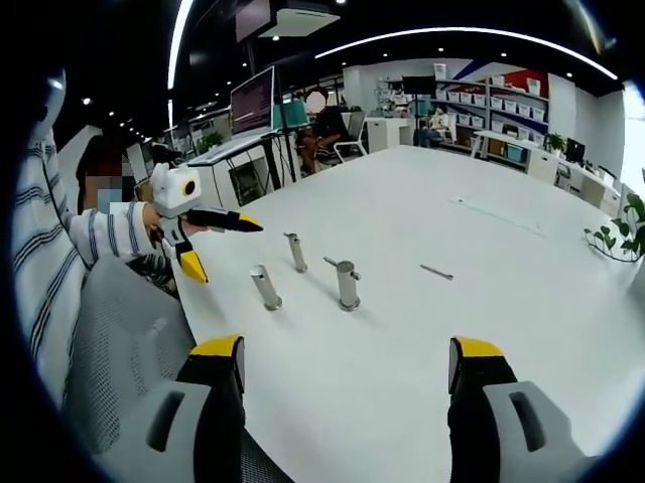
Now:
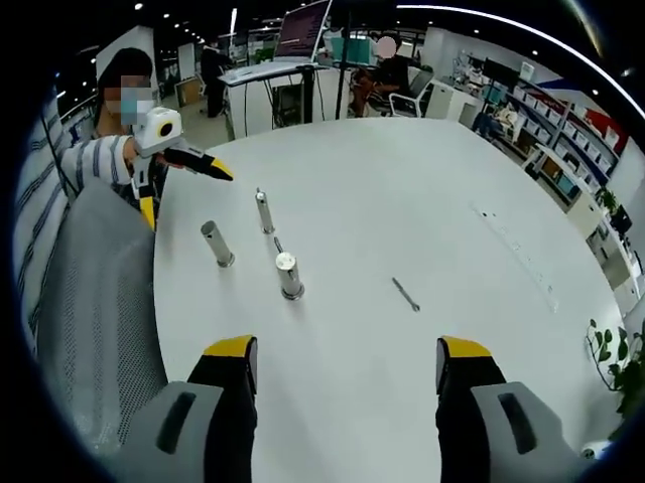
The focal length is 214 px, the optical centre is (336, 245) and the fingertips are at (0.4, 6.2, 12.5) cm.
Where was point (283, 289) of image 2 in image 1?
[343, 304]
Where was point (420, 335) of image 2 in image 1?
[464, 294]
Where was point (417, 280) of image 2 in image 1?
[440, 257]
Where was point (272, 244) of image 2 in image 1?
[313, 277]
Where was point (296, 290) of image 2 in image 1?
[354, 301]
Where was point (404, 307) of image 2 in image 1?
[441, 281]
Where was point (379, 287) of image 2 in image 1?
[414, 274]
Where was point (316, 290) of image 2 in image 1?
[370, 295]
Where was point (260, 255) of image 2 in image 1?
[306, 288]
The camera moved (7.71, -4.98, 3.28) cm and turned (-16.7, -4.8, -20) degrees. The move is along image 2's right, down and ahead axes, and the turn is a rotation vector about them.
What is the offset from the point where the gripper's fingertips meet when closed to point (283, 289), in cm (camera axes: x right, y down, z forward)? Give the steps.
In image 1: (343, 304)
Lens distortion: small
Corrected for the turn = (343, 304) rotated by (16.7, 4.8, 20) degrees = (351, 243)
Disparity in x = 351 - 283 = 68 px
Pixels from centre = 351 - 336 = 15 px
Depth = (focal length × move right - pixels from centre × move ahead) / disparity = (214 × 7.71 - 15 × 3.28) / 68 = (1649.94 - 49.2) / 68 = 1600.74 / 68 = 23.5 cm
Right of the camera ≈ -6.0 cm
Down from the camera ≈ 4.9 cm
From the fingertips = (right, down, depth) - fingertips = (-6.0, 4.9, 23.5) - (0.4, 6.2, 12.5) = (-6.4, -1.3, 11.0) cm
Between the fingers? no
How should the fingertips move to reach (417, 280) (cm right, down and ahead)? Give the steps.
In image 1: (440, 257)
Lens distortion: too large to triangulate
Estimated depth ≈ 25.8 cm
Right of the camera ≈ 10.4 cm
Down from the camera ≈ 4.4 cm
From the fingertips = (right, down, depth) - fingertips = (10.4, 4.4, 25.8) - (0.4, 6.2, 12.5) = (10.0, -1.8, 13.3) cm
Between the fingers? no
